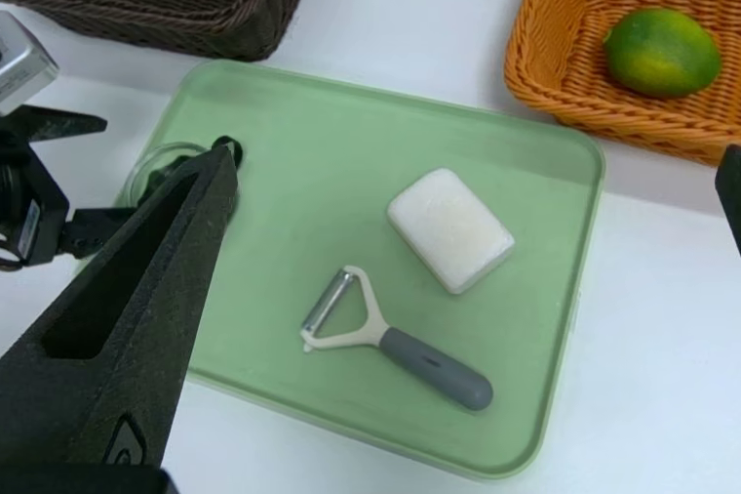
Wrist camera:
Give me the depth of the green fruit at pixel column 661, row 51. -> 0.455 m or so.
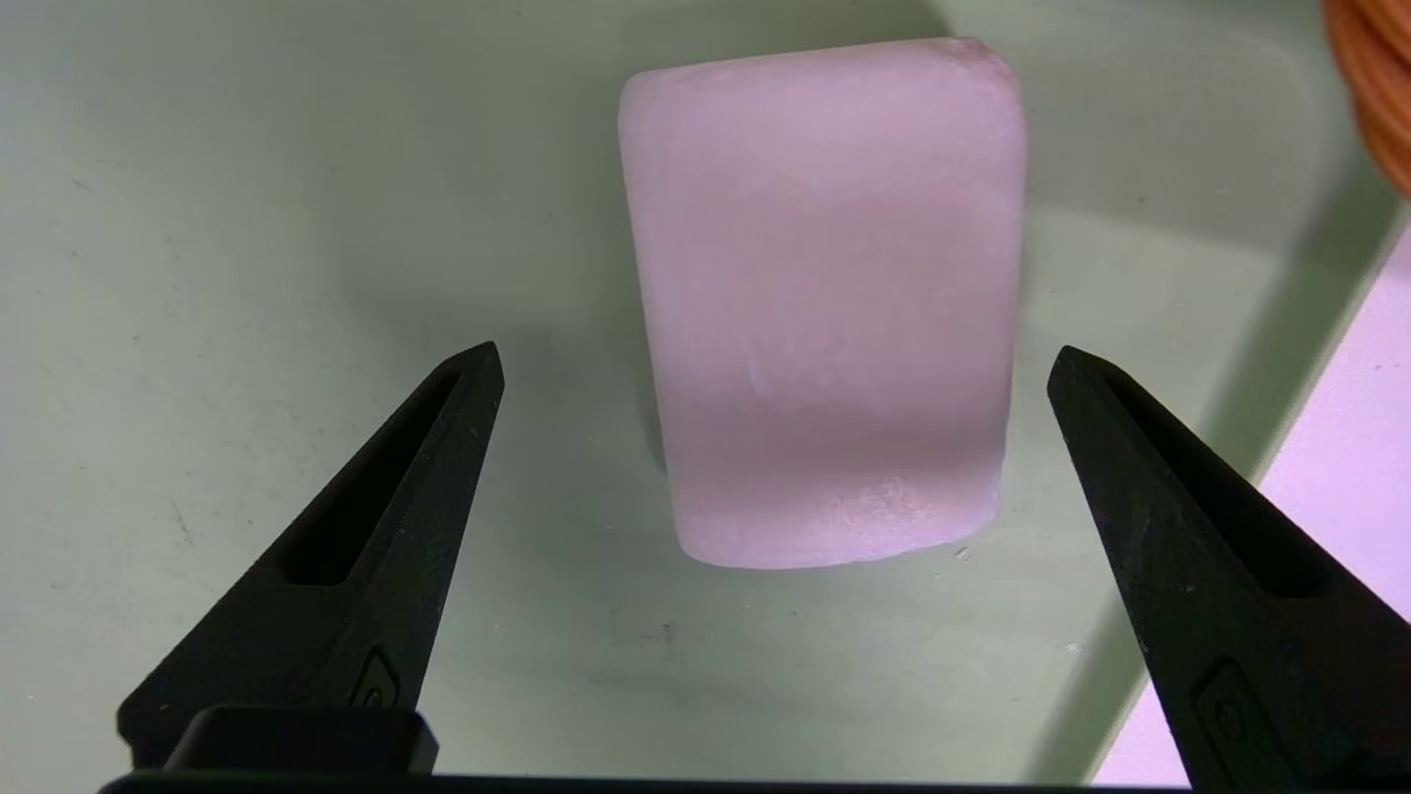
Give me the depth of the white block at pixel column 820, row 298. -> 0.109 m or so.
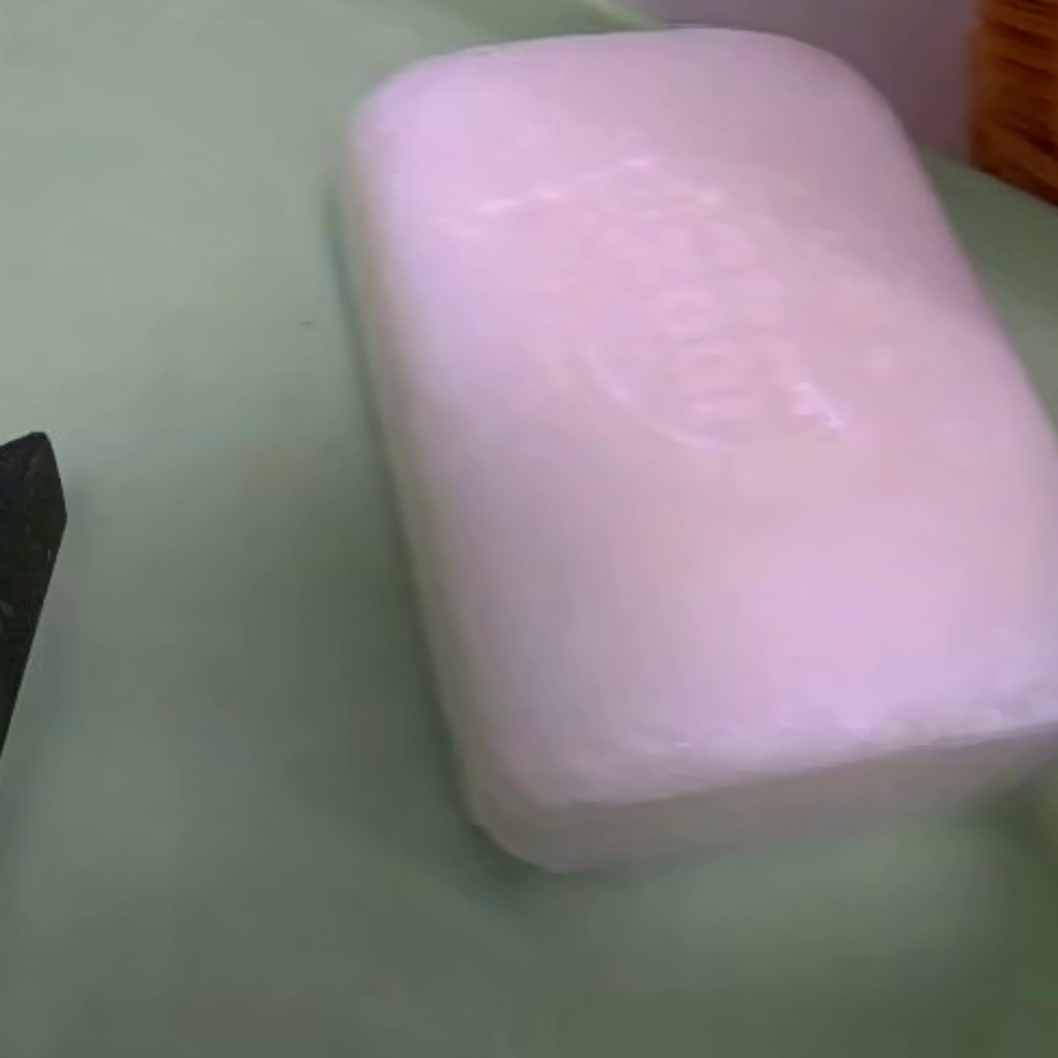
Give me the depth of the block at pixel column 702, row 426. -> 0.126 m or so.
